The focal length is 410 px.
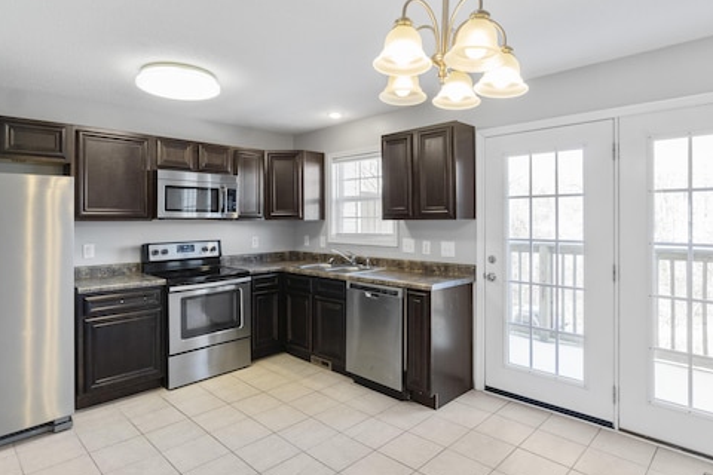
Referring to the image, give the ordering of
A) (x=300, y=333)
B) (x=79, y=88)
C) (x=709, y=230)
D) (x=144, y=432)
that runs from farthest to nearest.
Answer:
(x=300, y=333) > (x=79, y=88) > (x=144, y=432) > (x=709, y=230)

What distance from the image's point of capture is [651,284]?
264 cm

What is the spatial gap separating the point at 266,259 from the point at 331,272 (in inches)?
54.5

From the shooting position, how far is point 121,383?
3358 millimetres

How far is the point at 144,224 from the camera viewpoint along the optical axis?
13.2 ft

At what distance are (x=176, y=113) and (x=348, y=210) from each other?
2044 mm

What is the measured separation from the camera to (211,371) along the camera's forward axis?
150 inches

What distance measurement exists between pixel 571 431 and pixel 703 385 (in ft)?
2.74

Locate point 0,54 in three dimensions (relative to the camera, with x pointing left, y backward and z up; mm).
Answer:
(2297, -2677, 1188)

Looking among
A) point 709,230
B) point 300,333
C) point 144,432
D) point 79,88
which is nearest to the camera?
point 709,230

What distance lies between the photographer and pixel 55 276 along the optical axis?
9.41 ft

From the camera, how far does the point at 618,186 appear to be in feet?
8.97

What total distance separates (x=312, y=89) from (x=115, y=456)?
9.64 ft

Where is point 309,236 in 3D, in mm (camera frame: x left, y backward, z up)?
(575, -5116, 13)

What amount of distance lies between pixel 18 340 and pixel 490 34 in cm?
328

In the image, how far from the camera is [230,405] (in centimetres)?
323

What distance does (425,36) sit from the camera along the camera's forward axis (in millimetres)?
2429

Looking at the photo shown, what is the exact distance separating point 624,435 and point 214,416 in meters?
2.84

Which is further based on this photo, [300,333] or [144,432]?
[300,333]

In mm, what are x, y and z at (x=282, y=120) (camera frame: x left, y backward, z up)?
(805, -4522, 1285)

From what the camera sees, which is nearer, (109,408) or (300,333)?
(109,408)

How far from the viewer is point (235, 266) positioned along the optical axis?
4618 millimetres

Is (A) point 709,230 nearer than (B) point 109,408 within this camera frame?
Yes
